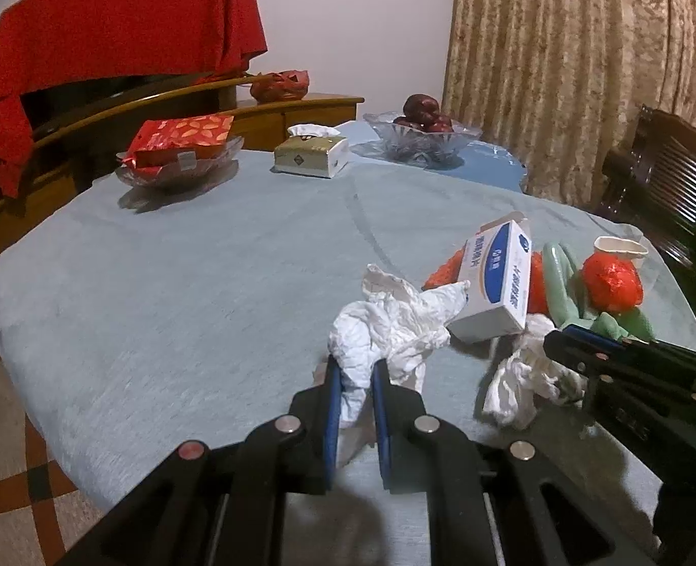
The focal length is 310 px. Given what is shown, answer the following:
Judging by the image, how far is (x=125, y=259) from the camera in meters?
0.327

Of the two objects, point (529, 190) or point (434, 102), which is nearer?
point (434, 102)

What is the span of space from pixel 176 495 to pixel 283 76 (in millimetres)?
1450

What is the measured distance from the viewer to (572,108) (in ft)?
4.717

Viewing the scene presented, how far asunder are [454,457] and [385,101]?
7.451 feet

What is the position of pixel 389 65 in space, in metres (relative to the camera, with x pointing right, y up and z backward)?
(0.272, 1.485, -1.752)

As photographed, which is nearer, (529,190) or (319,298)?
(319,298)

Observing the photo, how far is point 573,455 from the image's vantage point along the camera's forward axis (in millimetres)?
149

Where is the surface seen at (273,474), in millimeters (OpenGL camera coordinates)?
(-17, -42, -58)

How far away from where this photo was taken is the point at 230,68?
888 millimetres

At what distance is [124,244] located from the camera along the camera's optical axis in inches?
14.03

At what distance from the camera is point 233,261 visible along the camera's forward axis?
32.4 cm

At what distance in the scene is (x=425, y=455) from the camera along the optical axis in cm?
6.8

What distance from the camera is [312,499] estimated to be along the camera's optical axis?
0.143 m

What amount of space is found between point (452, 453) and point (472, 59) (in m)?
2.685

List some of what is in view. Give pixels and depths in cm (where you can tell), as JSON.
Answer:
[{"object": "tissue box", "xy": [311, 154], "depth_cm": 51.0}, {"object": "grey-blue tablecloth", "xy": [176, 281], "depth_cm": 29.5}, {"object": "crumpled white tissue", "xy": [390, 329], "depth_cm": 12.7}, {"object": "patterned floor", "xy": [8, 465]}, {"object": "dark wooden chair", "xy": [669, 179]}, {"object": "glass fruit bowl", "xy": [423, 136]}]

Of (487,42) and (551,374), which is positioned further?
(487,42)

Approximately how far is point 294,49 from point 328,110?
53.6cm
